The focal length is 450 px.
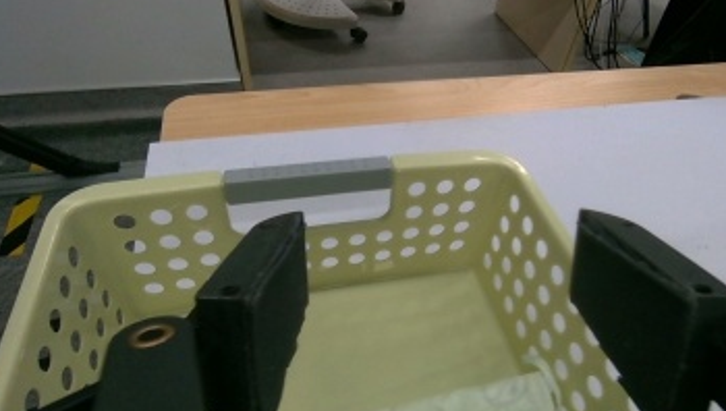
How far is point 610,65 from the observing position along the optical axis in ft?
5.46

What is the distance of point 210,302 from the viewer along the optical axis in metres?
0.07

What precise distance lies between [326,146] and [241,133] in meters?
0.09

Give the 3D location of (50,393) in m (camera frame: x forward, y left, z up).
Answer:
(0.158, 0.106, -0.064)

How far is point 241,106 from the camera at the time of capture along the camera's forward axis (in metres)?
0.42

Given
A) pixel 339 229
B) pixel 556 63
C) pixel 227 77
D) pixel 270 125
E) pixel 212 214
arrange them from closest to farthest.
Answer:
pixel 212 214, pixel 339 229, pixel 270 125, pixel 227 77, pixel 556 63

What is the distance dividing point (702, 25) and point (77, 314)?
1571 millimetres

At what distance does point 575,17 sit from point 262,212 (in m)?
1.59

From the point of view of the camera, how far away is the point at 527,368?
0.22m

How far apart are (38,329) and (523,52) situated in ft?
6.16

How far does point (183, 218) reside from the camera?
0.690ft

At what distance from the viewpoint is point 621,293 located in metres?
0.08

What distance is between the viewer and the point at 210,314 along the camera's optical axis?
0.226 feet

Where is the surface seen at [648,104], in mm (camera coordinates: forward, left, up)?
(425, -281, 99)

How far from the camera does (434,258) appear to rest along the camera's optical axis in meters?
0.27

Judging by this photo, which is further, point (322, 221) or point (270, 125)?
point (270, 125)

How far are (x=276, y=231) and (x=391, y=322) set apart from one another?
0.17 metres

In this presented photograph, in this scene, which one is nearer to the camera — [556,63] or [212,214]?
[212,214]

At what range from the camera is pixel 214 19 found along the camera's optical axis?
49.06 inches

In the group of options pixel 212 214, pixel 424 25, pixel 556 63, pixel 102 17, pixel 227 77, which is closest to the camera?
pixel 212 214

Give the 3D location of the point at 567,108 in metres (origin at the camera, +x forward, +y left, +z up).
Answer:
(0.412, -0.192, 0.090)

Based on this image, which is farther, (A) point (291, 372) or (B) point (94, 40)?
(B) point (94, 40)

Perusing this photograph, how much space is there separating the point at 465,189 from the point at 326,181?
0.07 meters
